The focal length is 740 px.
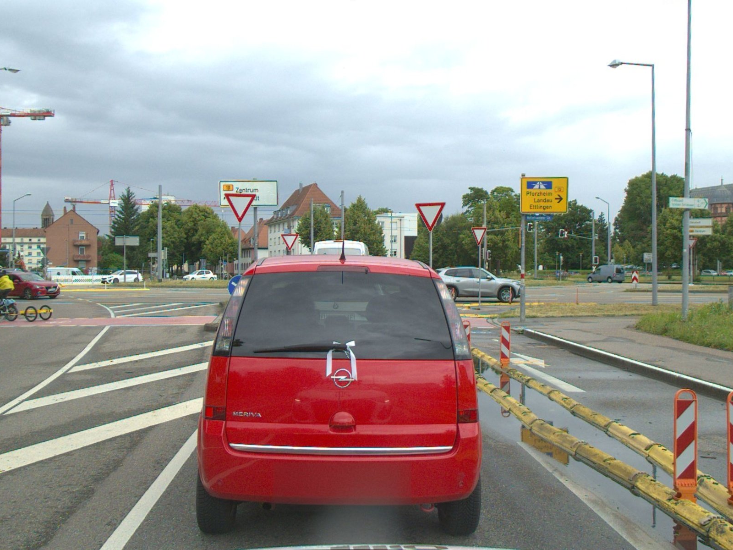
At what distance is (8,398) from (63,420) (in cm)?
206

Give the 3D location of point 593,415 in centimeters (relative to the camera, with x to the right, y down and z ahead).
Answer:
(245, 145, 806)

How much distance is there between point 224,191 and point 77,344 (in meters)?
7.87

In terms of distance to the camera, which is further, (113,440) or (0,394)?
(0,394)

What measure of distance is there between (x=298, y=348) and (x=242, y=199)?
1541cm

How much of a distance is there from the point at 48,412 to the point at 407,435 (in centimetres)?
586

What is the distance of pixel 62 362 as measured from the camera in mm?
13205

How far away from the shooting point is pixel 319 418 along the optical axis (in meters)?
3.87

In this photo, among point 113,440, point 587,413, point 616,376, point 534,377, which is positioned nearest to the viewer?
point 113,440

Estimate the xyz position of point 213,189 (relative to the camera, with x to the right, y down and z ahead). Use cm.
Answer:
(-473, -252, 2281)

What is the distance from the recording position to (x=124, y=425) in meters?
7.41

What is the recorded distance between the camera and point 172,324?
22.1 metres

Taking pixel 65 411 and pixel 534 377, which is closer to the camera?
pixel 65 411

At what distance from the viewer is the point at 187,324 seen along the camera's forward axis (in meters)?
21.9

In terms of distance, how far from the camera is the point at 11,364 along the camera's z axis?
13.2 metres

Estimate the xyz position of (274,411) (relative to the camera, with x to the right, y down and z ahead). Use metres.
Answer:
(-0.48, 0.69, 3.89)

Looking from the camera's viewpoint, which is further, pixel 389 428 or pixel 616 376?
pixel 616 376

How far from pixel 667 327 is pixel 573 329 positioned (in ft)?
8.84

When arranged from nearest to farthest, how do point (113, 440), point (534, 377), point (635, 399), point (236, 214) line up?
point (113, 440) → point (635, 399) → point (534, 377) → point (236, 214)

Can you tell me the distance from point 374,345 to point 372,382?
7.5 inches

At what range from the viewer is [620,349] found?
573 inches

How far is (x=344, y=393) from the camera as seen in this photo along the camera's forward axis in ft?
12.8

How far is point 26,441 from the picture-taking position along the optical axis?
6.79 m
